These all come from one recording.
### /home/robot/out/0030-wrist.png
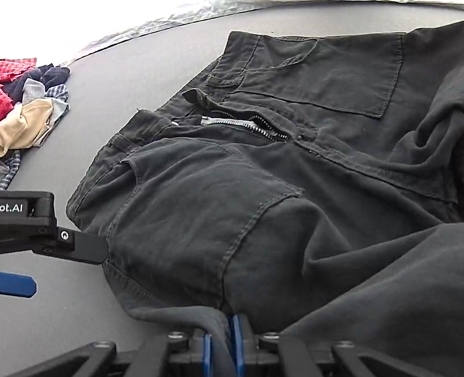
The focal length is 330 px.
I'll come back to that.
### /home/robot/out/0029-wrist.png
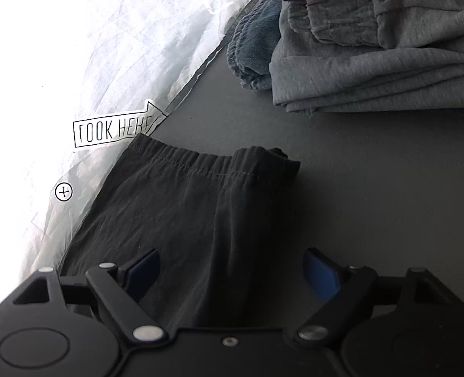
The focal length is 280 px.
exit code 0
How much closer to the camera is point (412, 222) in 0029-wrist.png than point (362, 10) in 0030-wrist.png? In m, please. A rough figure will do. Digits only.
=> 0.27
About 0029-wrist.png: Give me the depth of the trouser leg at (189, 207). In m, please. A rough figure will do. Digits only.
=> 0.23
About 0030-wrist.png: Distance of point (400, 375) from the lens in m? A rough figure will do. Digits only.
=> 0.07
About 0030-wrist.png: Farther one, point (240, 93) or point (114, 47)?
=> point (114, 47)
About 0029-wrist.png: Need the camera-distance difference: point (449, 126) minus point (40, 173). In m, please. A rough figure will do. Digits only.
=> -0.20
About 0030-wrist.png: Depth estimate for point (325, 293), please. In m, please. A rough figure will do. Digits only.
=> 0.15
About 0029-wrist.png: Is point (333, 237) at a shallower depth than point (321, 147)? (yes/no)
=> Yes.
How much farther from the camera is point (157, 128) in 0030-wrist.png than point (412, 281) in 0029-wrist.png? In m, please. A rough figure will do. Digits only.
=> 0.21
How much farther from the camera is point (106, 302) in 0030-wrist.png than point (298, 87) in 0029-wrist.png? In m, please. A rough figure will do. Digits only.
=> 0.10
